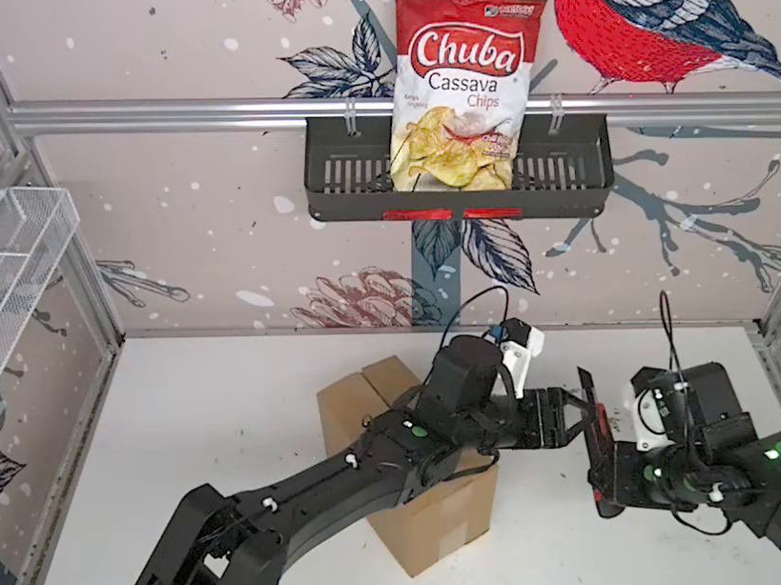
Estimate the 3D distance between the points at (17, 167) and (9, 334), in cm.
30.1
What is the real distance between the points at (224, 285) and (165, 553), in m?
0.773
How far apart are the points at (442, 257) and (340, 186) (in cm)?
28.0
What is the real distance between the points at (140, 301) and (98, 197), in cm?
20.6
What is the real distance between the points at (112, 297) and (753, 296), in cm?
113.0
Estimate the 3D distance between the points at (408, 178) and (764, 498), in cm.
57.8
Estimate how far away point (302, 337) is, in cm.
126.7
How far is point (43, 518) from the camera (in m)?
1.056
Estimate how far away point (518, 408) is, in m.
0.759
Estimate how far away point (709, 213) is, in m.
1.105
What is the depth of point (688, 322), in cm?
128.2
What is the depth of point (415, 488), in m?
0.662
